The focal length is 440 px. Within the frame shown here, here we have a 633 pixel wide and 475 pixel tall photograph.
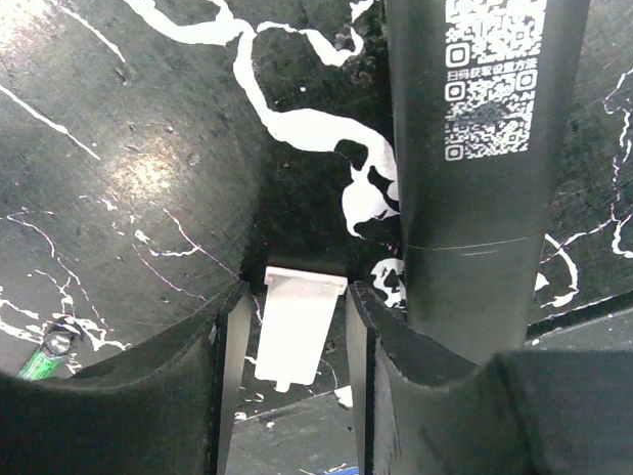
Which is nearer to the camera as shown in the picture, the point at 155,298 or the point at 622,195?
the point at 622,195

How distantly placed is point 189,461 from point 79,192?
0.279 feet

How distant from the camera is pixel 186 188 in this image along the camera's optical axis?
0.128m

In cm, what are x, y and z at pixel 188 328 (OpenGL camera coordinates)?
(-2.9, -2.1, -10.2)

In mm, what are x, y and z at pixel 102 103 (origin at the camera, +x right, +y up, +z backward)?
(-54, 34, -112)

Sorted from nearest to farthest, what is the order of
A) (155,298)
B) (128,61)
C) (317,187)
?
(128,61), (317,187), (155,298)

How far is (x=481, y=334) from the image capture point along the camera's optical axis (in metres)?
0.145

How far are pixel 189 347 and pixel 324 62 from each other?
7.1 centimetres

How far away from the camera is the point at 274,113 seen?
113mm

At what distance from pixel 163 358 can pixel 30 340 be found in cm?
12.3

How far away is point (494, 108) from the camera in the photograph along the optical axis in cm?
9.6

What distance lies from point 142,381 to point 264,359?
0.113 metres

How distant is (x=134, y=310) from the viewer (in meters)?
0.160

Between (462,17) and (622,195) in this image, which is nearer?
(462,17)

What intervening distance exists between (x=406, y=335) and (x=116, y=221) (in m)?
0.093

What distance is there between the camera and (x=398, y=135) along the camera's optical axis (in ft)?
0.348

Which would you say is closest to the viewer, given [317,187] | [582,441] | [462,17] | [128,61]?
[582,441]

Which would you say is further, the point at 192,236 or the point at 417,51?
the point at 192,236

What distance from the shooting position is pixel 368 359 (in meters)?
0.098

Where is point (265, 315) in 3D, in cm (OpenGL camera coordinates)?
(-1.8, -2.8, -16.0)

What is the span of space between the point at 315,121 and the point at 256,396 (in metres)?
0.131

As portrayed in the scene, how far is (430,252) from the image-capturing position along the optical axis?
0.123 meters

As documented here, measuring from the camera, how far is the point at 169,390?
0.072m
